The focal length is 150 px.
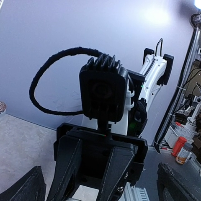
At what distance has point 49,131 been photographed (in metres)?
0.617

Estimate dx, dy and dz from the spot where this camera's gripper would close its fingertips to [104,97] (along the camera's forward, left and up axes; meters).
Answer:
(0.016, -0.003, 0.053)

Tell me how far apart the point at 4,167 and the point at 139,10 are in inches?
31.77

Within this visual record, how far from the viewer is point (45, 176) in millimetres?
374

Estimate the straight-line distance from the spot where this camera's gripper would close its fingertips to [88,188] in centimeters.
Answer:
35.8

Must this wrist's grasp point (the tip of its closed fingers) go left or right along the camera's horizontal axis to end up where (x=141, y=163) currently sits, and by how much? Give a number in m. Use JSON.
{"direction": "right", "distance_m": 0.043}

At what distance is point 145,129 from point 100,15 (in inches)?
23.91

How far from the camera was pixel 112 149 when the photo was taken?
0.412 ft

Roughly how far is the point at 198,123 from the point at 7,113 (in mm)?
4244

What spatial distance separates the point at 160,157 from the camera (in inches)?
26.03

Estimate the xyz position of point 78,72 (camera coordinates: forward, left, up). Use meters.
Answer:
(0.661, 0.102, 0.127)

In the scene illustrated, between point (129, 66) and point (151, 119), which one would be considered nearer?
point (129, 66)

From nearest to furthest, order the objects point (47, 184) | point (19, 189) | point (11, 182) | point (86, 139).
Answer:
point (19, 189) → point (86, 139) → point (11, 182) → point (47, 184)

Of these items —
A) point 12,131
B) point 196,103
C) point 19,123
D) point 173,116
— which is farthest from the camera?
point 196,103

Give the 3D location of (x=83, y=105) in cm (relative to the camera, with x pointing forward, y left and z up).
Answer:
(12.0, 1.4, -0.4)

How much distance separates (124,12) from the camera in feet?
1.930

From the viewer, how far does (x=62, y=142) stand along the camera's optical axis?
0.425 ft

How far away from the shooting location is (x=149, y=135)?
0.758m

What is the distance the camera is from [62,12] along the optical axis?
580 mm

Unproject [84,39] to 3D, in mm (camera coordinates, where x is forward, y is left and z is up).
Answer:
(620, 71, 273)

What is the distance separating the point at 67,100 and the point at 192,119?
3.660 feet

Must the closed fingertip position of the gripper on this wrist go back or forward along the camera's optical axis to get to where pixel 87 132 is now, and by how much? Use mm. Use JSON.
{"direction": "forward", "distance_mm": 52}

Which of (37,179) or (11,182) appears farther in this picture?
(11,182)

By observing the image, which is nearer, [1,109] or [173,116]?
[1,109]

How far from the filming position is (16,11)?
0.562 meters

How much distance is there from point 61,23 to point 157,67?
0.476 meters

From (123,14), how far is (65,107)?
1.703ft
